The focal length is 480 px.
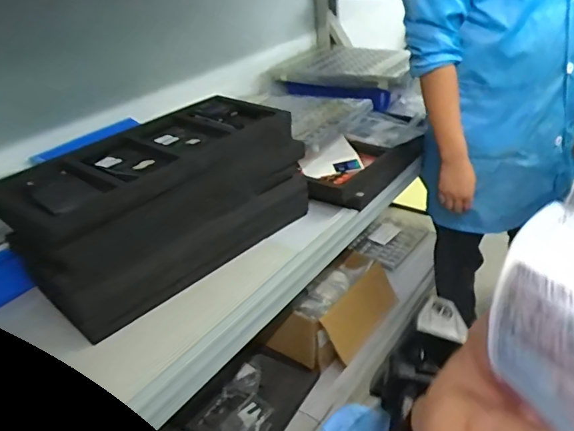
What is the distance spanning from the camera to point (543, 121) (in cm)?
100.1

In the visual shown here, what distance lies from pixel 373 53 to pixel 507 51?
623mm

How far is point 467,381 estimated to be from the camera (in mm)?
162

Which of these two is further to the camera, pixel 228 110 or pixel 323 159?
pixel 323 159

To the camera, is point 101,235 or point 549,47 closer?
point 101,235

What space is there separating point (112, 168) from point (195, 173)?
0.143m

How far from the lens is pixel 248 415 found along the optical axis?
119.5cm

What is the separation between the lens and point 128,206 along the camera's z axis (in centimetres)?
70.6

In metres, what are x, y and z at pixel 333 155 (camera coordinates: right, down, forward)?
(0.108, -0.138, 1.097)

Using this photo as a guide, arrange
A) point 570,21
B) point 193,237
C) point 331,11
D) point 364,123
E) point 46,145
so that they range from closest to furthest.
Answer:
1. point 193,237
2. point 570,21
3. point 46,145
4. point 364,123
5. point 331,11

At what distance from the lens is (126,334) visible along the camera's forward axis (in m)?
0.763

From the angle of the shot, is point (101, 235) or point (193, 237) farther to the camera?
point (193, 237)

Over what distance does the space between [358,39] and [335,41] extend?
0.697 ft

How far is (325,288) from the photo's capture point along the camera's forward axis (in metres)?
1.359

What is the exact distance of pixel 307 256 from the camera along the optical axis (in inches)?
35.63

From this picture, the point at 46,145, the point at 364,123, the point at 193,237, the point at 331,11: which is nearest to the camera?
the point at 193,237

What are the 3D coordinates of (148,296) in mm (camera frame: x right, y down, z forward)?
(-218, 128, 768)

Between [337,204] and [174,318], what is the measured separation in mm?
425

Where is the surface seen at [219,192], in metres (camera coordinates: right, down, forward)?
(-0.113, -0.038, 0.808)

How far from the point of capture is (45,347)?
0.709 m

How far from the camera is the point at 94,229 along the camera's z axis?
67.5 cm

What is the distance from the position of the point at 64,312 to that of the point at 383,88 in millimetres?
1034

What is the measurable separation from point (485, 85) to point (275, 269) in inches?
23.11
